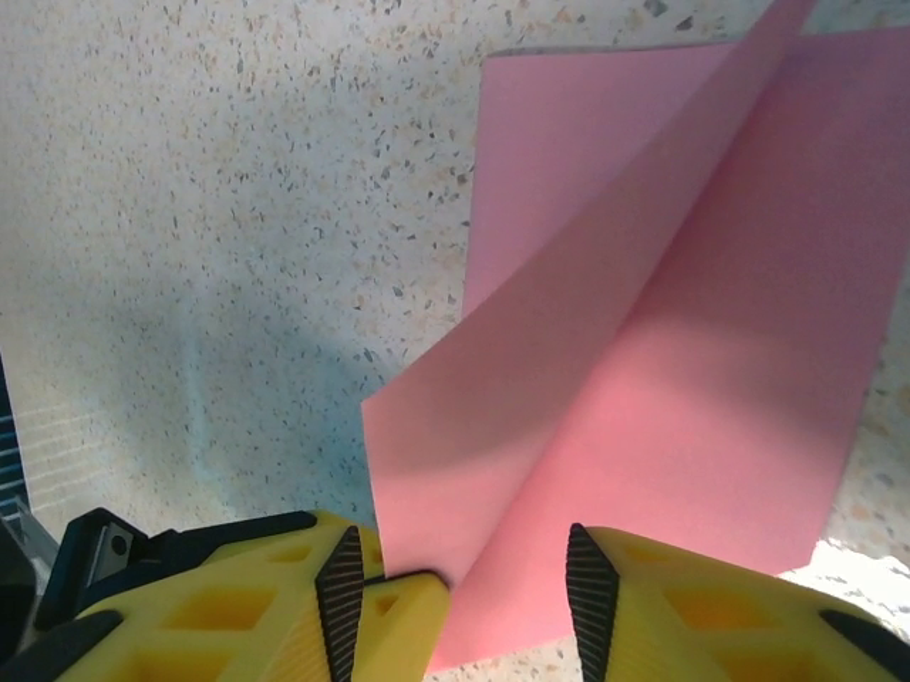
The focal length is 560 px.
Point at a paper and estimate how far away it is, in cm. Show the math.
Pixel: (674, 401)
Edges: (467, 290), (859, 404)
Span in the image = sqrt((859 - 467)^2 + (404 - 290)^2) = 408 px
Physical span ≈ 9.1 cm
Distance = focal length * physical span / span in the image = 560 * 9.1 / 408 = 12.5 cm
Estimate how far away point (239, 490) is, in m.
0.262
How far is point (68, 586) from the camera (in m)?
0.149
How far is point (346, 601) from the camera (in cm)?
8.4
